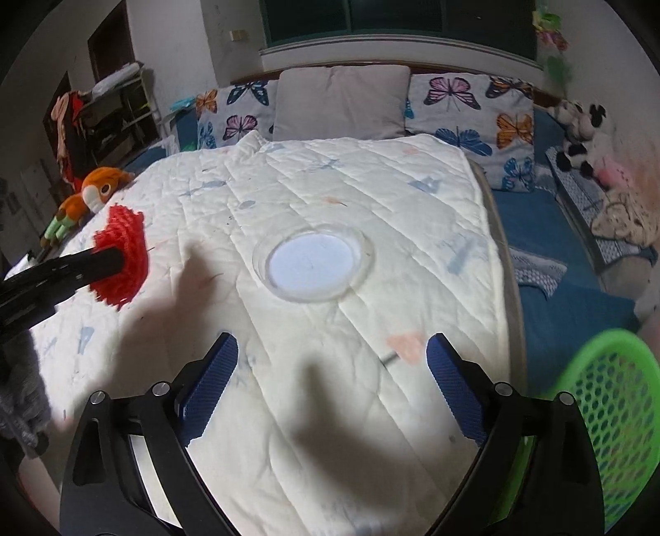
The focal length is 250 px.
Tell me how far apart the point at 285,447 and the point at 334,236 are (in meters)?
0.184

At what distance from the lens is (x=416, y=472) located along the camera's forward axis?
10.2 cm

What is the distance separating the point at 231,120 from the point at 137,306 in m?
1.121

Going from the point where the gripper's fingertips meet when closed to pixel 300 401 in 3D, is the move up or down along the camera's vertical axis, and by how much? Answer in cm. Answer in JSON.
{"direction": "down", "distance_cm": 4.8}

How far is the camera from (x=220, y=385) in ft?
0.284

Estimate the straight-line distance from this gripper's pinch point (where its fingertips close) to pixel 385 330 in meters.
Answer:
0.055

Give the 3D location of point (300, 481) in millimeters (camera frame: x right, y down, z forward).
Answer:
(-18, 123, 106)

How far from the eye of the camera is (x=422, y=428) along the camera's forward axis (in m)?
0.120

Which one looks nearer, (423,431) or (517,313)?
(423,431)

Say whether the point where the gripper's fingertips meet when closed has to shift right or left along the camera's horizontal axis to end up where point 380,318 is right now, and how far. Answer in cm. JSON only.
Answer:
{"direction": "right", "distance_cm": 3.3}

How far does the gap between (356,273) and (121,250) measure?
184mm

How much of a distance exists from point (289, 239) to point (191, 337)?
0.131 m

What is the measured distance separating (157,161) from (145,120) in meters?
1.582

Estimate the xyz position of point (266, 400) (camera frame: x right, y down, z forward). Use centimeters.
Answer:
(-4.2, 8.7, 14.4)

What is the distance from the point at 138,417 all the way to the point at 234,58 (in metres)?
1.936

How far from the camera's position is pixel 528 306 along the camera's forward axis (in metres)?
0.463

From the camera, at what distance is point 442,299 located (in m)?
0.181

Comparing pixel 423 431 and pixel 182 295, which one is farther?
pixel 182 295

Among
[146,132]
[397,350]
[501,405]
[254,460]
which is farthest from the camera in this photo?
[146,132]

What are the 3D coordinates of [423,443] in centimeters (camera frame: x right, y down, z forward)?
(5.3, 10.2, 11.4)

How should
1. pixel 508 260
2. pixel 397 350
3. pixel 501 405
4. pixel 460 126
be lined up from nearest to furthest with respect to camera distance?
pixel 501 405 < pixel 397 350 < pixel 508 260 < pixel 460 126

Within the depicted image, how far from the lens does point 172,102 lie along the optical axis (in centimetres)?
127.4

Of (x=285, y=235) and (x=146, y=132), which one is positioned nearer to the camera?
(x=285, y=235)

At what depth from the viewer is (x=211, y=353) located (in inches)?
3.58

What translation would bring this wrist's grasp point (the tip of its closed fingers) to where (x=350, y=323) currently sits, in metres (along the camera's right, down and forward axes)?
(0.012, 0.004, 0.048)

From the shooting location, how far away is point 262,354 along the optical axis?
167 millimetres

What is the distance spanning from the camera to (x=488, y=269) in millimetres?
190
